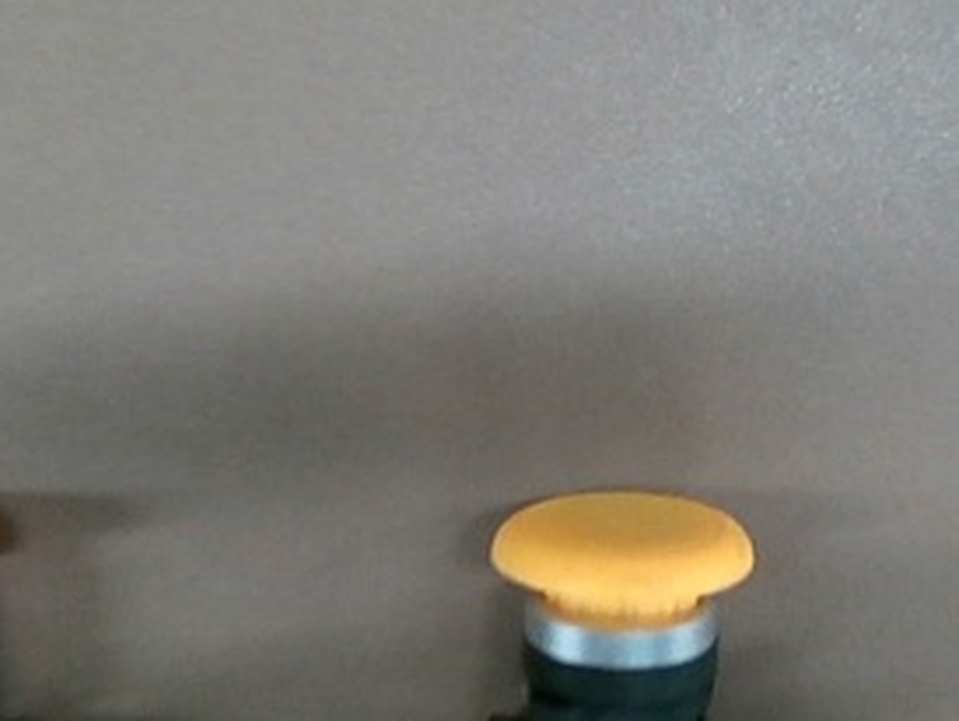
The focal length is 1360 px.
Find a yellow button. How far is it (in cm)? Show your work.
Location: (614, 558)
Edge pixels: (491, 558), (750, 558)
Size in the image = 750 - 491 = 259 px
Physical size: about 3.9 cm
Depth = focal length * physical size / size in the image = 1360 * 3.9 / 259 = 20.5 cm
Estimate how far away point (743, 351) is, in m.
0.22
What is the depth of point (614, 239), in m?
0.22
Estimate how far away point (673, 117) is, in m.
0.22
